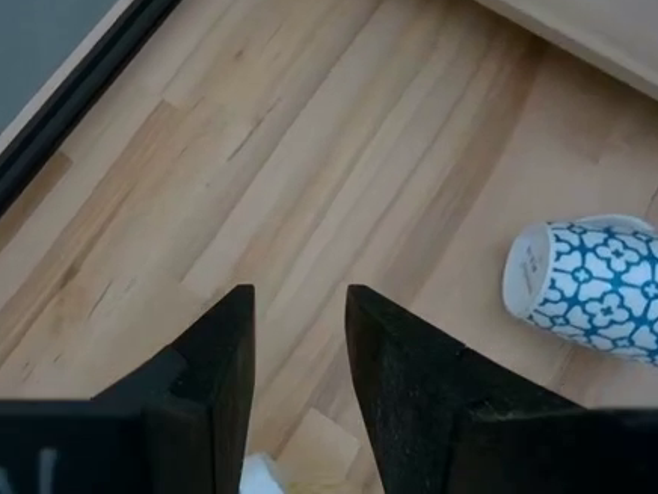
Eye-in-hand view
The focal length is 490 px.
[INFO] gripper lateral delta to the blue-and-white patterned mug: Right 19.4 centimeters
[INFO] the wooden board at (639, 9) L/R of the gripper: Right
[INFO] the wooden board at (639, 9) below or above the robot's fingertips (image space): Above
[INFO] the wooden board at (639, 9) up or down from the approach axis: Up
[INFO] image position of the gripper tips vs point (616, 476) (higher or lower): Higher
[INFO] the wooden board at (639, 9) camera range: 34.7 centimeters
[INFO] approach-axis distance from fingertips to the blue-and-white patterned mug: 14.6 centimeters
